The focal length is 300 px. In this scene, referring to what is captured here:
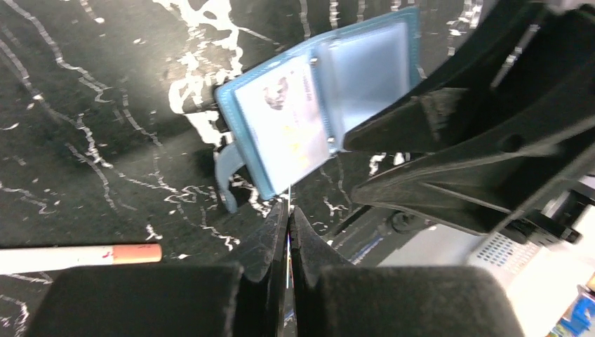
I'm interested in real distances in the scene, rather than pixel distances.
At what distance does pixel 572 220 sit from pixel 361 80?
276mm

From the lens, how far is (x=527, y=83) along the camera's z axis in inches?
5.97

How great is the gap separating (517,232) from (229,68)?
0.356 meters

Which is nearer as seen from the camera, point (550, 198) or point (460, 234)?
point (550, 198)

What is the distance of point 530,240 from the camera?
35.1 cm

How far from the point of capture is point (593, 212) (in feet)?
1.012

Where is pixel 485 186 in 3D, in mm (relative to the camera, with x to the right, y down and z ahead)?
(102, 8, 158)

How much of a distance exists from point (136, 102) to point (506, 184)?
204 millimetres

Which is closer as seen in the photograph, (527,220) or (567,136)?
(567,136)

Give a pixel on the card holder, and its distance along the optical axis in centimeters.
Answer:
[365, 78], 24.9 centimeters

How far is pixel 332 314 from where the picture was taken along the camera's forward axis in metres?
0.031

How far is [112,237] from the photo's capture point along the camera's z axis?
19.6 cm

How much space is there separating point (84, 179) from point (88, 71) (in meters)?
0.061

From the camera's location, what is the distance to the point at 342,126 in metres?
0.255

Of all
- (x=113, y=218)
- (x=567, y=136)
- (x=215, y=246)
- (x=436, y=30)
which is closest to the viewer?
(x=567, y=136)

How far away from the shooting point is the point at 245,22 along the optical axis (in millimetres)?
185

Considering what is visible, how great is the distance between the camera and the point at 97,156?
0.559ft

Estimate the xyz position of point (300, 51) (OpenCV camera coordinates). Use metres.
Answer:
(0.006, -0.083, 0.209)
